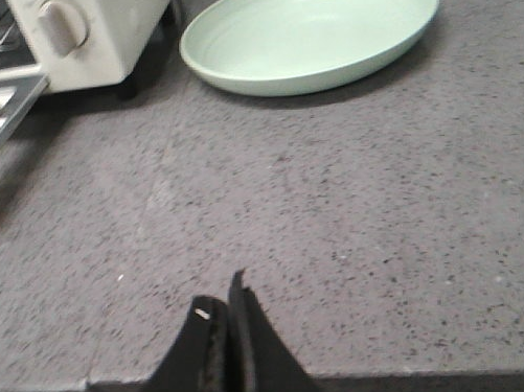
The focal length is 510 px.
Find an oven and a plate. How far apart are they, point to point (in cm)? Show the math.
Oven: pixel (41, 24), depth ≈ 35.0 cm
Plate: pixel (313, 29), depth ≈ 43.6 cm
Offset across the image ≈ 20.1 cm
Depth offset = 43.6 - 35.0 = 8.6 cm
Distance = √(offset across the image² + depth offset²) = √(20.1² + 8.6²) = 21.9 cm
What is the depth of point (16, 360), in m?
0.249
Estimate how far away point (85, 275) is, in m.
0.282
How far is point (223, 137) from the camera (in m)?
0.354
